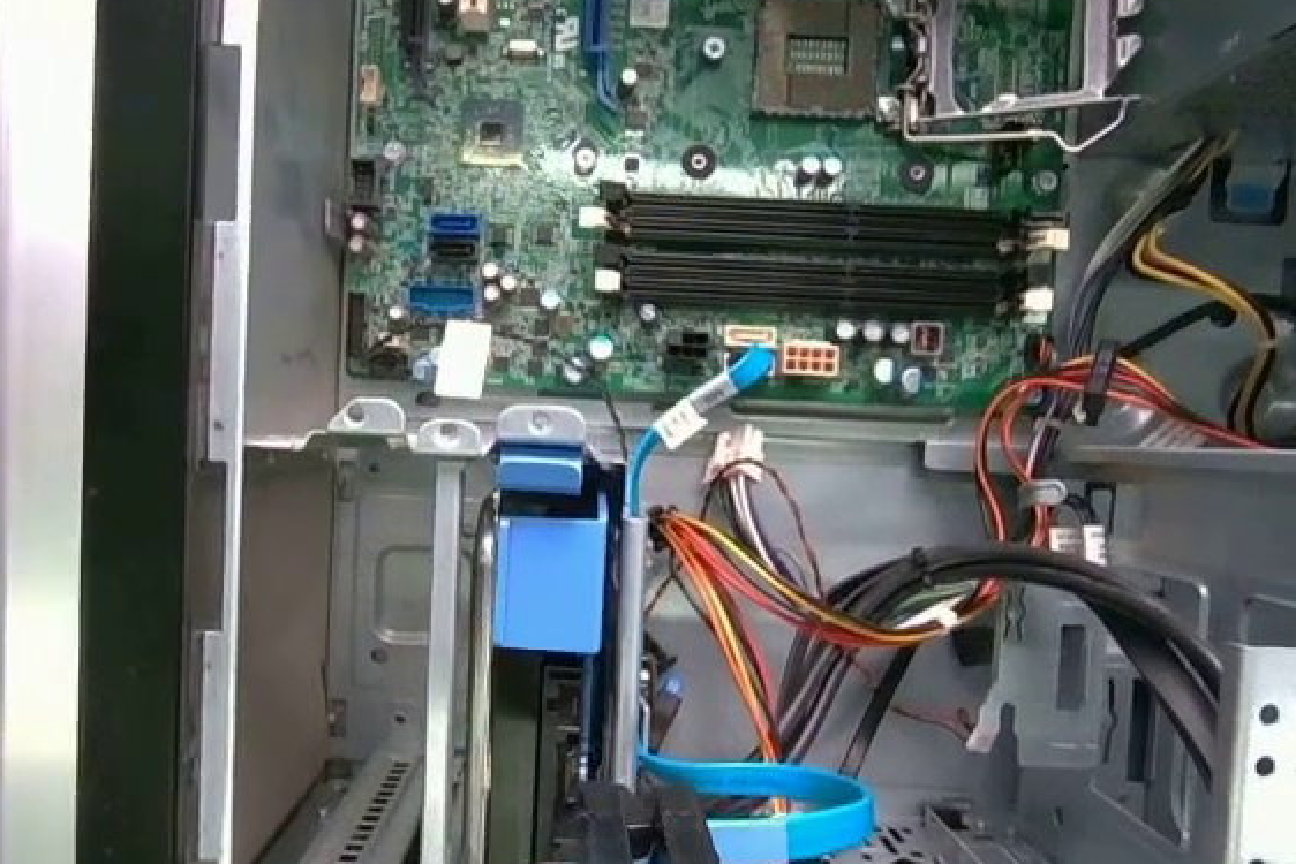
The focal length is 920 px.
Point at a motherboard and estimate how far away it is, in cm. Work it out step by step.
Pixel: (639, 157)
Opposite edges: (354, 138), (1064, 164)
Apparent span = √((1064 − 354)² + (164 − 138)²) = 710 px
Physical span ≈ 24.5 cm
Depth = focal length × physical span / apparent span = 920 × 24.5 / 710 = 31.7 cm
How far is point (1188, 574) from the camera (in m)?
0.237
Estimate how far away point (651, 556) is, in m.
0.334
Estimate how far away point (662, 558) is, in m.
0.335
